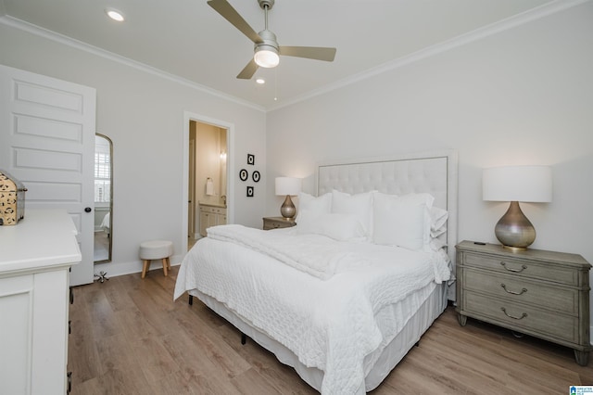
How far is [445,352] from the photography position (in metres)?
1.86

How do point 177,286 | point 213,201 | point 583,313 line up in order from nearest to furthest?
point 583,313 < point 177,286 < point 213,201

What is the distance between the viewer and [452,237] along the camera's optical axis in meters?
2.62

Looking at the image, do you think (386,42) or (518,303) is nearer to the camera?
(518,303)

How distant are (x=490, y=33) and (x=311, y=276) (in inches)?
115

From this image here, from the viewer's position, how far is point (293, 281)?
1.49 metres

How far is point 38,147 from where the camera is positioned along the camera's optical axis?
8.60 feet

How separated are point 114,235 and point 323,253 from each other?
2981mm

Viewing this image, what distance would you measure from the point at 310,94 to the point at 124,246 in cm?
353

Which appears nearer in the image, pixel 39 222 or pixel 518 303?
pixel 39 222

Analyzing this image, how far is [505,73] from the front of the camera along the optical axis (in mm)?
2391

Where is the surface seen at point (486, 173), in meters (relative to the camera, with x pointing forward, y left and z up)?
(2.20, -1.67, 0.21)

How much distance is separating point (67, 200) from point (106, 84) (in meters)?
1.51

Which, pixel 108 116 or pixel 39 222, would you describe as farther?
pixel 108 116

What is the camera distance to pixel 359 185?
336cm

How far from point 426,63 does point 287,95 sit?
214 cm

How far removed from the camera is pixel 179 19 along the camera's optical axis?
243 cm

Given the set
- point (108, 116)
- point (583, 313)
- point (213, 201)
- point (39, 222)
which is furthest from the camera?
point (213, 201)

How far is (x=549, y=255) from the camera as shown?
1.97 m

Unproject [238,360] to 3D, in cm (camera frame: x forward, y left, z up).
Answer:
(174, 40, -113)

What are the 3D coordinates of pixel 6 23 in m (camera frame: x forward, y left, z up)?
(2.54, 2.94, 1.76)

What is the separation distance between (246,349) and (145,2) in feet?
9.98

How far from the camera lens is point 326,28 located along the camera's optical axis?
2494 millimetres
